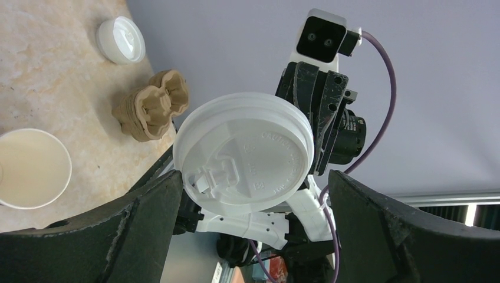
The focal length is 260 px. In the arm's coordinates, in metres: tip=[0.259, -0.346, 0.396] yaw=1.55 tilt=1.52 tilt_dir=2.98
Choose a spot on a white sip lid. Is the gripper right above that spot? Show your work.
White sip lid: at (243, 144)
Spot straight below the gripper: (235, 177)
Error right in the image ≈ -0.014 m, ignoring height (the point only appears right of the landing spot because of the viewpoint)
Error up in the image ≈ 0.013 m
Image right, in the arm's axes = (cos(yaw), sin(yaw)) = (cos(1.55), sin(1.55)) = (0.021, 1.000)
Image up, in the arm's axes = (-sin(yaw), cos(yaw)) = (-1.000, 0.021)
Move = error right × image right + error up × image up = -0.014 × (0.021, 1.000) + 0.013 × (-1.000, 0.021) = (-0.013, -0.014) m
New position = tip + move = (0.259, -0.346) + (-0.013, -0.014) = (0.246, -0.360) m
Distance to move = √((-0.013)² + (-0.014)²) = 0.019 m
Lined up (within 0.02 m)? 0.019 < 0.02, so yes
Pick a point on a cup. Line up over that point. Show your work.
Cup: at (35, 160)
Spot straight below the gripper: (235, 177)
Error right in the image ≈ 0.058 m, ignoring height (the point only appears left of the landing spot because of the viewpoint)
Error up in the image ≈ 0.088 m
Image right, in the arm's axes = (cos(yaw), sin(yaw)) = (cos(1.55), sin(1.55)) = (0.021, 1.000)
Image up, in the arm's axes = (-sin(yaw), cos(yaw)) = (-1.000, 0.021)
Move = error right × image right + error up × image up = 0.058 × (0.021, 1.000) + 0.088 × (-1.000, 0.021) = (-0.087, 0.060) m
New position = tip + move = (0.259, -0.346) + (-0.087, 0.060) = (0.172, -0.286) m
Distance to move = √((-0.087)² + 0.060²) = 0.106 m
Lined up before the move (within 0.02 m)? 0.106 ≥ 0.02, so no
